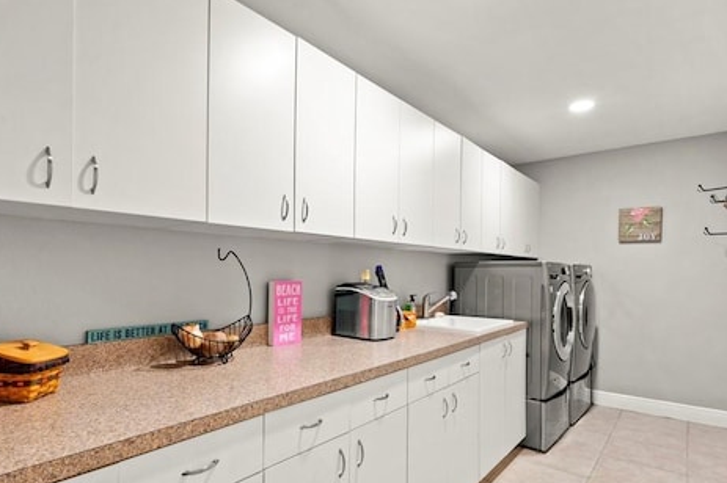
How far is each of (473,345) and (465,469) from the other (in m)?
0.64

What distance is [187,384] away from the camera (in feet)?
3.97

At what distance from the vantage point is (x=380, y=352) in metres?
1.82

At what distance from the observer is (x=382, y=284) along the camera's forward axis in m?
2.52

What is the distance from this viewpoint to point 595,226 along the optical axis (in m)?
4.20

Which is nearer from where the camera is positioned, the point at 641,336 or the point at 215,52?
the point at 215,52

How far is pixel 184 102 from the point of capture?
130 centimetres

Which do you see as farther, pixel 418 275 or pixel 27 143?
pixel 418 275

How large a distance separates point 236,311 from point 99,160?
3.07 ft

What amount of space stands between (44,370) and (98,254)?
49 cm

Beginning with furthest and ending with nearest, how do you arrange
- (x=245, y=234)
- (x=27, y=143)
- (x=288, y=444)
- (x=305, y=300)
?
(x=305, y=300) → (x=245, y=234) → (x=288, y=444) → (x=27, y=143)

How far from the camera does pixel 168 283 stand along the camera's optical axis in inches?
63.3

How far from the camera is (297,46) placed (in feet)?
5.63

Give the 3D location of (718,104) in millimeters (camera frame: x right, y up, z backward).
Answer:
(2354, 897, -3148)

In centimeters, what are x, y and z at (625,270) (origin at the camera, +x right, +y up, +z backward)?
(235, -29, -404)

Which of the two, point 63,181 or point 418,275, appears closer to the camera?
point 63,181

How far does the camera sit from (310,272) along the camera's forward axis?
2.26 meters

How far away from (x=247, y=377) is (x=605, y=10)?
6.93ft

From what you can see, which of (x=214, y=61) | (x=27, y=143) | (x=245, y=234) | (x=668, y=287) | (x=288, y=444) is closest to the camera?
(x=27, y=143)

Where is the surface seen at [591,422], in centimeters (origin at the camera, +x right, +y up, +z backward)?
(189, -153, -359)

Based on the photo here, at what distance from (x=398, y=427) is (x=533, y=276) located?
1.85m

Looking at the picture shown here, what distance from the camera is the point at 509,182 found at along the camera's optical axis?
12.2 feet

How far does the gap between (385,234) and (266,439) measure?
1276 millimetres
